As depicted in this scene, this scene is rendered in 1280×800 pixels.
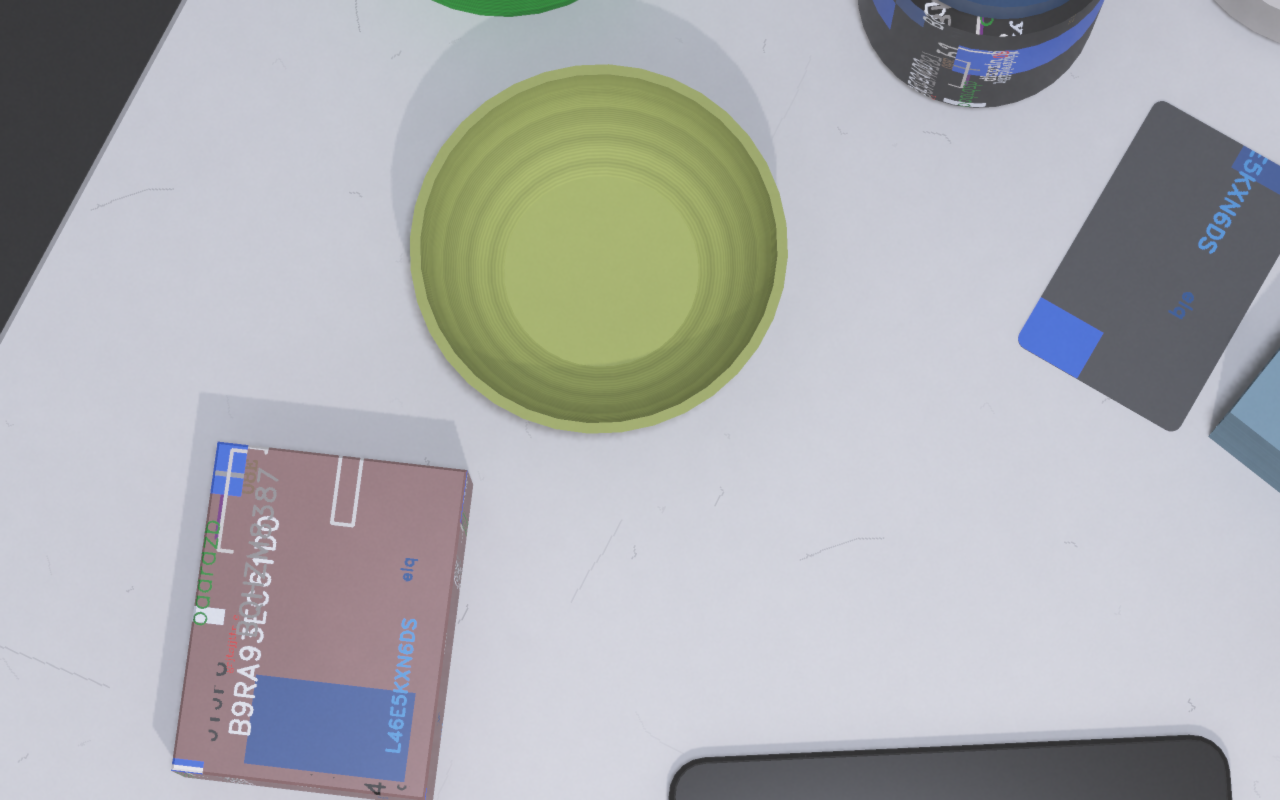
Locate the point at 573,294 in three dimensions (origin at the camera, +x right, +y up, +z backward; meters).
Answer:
(-0.019, 0.031, -0.999)

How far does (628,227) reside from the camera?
3.289ft

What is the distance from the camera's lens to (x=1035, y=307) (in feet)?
3.280

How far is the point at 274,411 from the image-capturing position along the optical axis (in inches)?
39.30

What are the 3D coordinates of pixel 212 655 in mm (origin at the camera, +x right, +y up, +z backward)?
(-120, -72, -957)

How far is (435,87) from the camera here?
101.5 centimetres

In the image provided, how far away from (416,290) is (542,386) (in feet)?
0.157

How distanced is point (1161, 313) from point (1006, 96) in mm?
78

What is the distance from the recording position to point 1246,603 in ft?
3.230

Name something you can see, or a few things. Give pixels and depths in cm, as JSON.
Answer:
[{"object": "card", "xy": [1162, 268], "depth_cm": 100.1}]

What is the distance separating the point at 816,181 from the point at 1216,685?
0.187 metres

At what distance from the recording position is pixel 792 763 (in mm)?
970

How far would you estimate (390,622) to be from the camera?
958 mm

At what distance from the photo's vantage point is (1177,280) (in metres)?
1.001

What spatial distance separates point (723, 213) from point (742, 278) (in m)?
0.021
